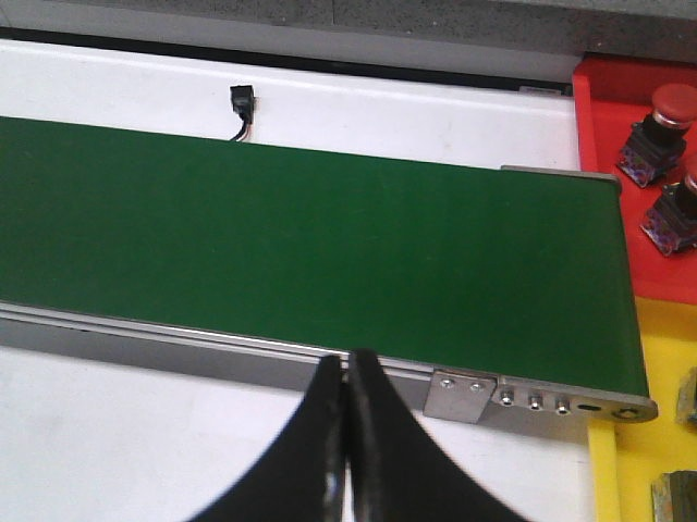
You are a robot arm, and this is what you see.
Q1. Answer left or right: which side of the hand is the red-capped button seen at (673, 100) on in the photo?
A1. Right.

Q2. Camera stays still; the yellow tray seen at (630, 454) moves. Right or left to be horizontally centred?
A2. Left.

Q3. To get the red-capped button seen at (673, 100) to the yellow tray seen at (630, 454), which way does it have to go in the frame: down or up?
A3. Down.

Q4. Would the fingertips undershoot the yellow tray seen at (630, 454) if the gripper advanced 10 centimetres? Answer yes or no.
A4. Yes.

